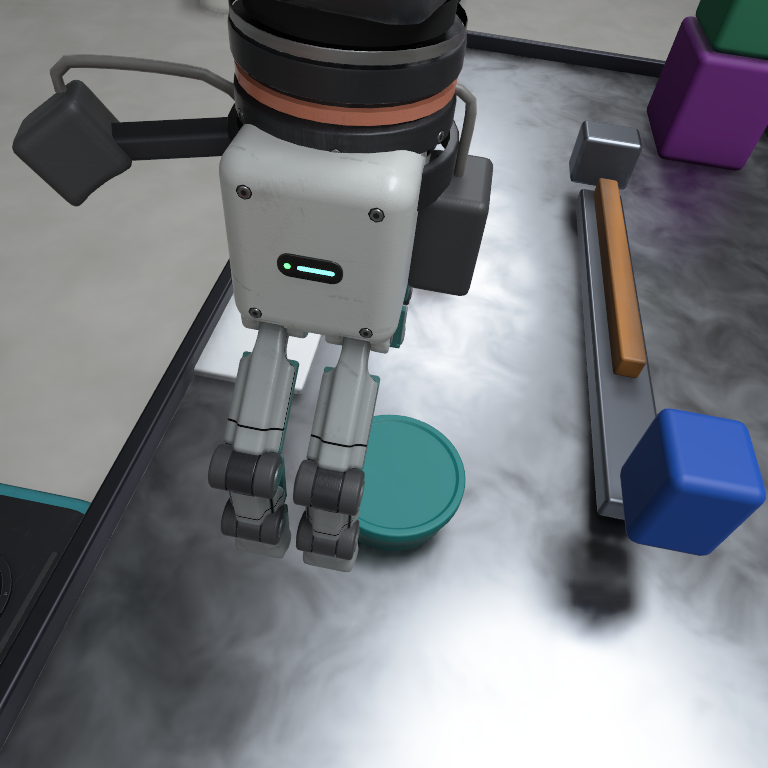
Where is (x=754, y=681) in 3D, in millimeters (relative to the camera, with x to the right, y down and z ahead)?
(243, 195, 403)

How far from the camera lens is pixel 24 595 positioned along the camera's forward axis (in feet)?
3.49

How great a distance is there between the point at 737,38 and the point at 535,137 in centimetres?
26.1

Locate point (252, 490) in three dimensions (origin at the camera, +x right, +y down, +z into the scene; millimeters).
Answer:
(-42, 34, 198)

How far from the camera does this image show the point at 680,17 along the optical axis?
13.455 feet

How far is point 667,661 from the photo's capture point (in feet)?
1.34

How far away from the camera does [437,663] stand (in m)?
0.39

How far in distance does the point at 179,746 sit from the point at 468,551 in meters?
0.22

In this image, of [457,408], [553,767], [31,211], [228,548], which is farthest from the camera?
[31,211]

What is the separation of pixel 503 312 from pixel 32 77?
3016 mm

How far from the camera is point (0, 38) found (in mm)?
2995

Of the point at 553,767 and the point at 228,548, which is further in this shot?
the point at 228,548

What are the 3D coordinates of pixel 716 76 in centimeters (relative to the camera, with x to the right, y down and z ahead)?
(42.1, -38.9, 77.9)

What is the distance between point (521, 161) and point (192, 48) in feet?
9.53

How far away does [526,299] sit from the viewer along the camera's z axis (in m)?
0.64

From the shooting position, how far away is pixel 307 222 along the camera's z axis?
0.16 meters

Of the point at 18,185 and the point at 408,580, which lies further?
the point at 18,185

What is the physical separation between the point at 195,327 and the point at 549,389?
0.32 metres

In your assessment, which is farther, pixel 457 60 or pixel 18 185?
pixel 18 185

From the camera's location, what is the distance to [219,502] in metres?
0.46

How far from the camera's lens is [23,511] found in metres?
1.17

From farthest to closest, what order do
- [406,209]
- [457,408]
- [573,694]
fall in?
[457,408], [573,694], [406,209]

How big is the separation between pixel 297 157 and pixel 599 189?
629mm
